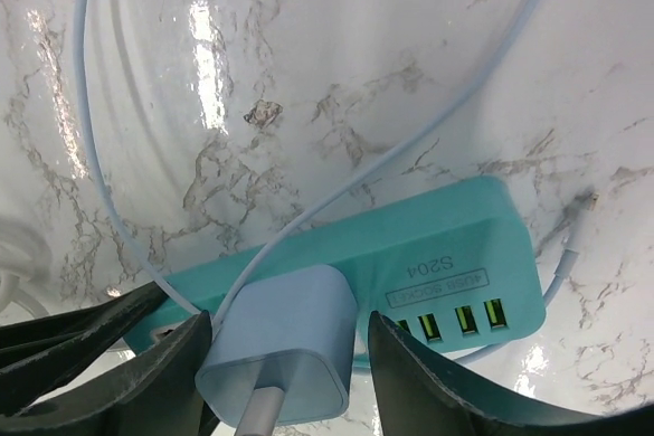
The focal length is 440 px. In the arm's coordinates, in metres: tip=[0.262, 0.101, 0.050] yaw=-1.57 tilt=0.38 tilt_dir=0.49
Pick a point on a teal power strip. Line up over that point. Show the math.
Teal power strip: pixel (438, 259)
Where the gripper would land: (288, 324)
Offset right in the picture ≈ 0.047 m
Offset up in the picture ≈ 0.024 m
Picture right, in the arm's axes = (cos(yaw), sin(yaw)) = (cos(-1.57), sin(-1.57)) = (0.001, -1.000)
Picture up, in the arm's axes = (-sin(yaw), cos(yaw)) = (1.000, 0.001)
Move = offset right * picture right + offset up * picture up = 0.047 * (0.001, -1.000) + 0.024 * (1.000, 0.001) = (0.024, -0.047) m
New position = tip + move = (0.262, 0.101) + (0.024, -0.047) = (0.286, 0.054) m
Distance to move = sqrt(0.024^2 + (-0.047)^2) = 0.053 m
Lined up to begin with (within 0.02 m)? 0.053 >= 0.02, so no
